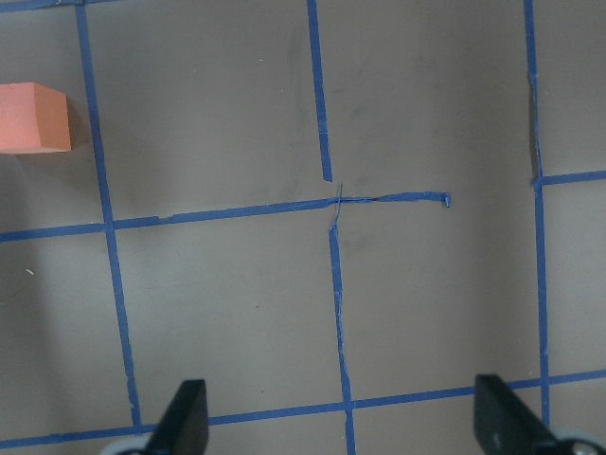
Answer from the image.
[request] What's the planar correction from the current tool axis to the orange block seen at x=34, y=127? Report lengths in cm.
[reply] 26.8 centimeters to the left / 12.6 centimeters up
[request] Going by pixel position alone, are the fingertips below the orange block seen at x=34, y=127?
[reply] yes
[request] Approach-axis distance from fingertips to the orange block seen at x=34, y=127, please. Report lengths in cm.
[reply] 26.2 centimeters
